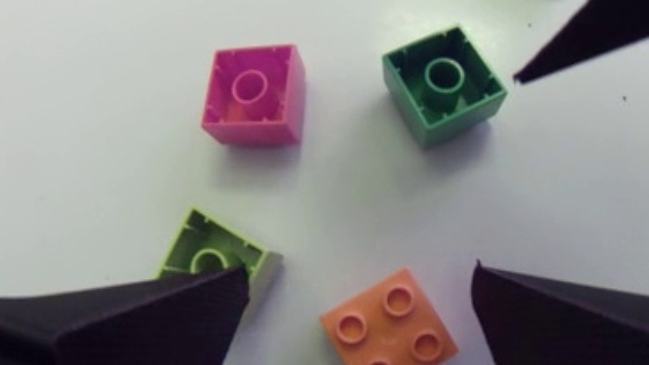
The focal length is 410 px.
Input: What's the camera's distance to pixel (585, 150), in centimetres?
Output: That's 13.1 centimetres.
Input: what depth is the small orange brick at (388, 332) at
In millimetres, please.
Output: About 112 millimetres.
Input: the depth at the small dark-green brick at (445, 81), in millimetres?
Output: Its depth is about 135 millimetres.
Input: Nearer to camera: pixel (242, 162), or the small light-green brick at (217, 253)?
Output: The small light-green brick at (217, 253), I think.
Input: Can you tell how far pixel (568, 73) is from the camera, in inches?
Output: About 5.5 inches.
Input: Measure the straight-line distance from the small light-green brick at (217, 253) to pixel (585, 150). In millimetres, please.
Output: About 139 millimetres.
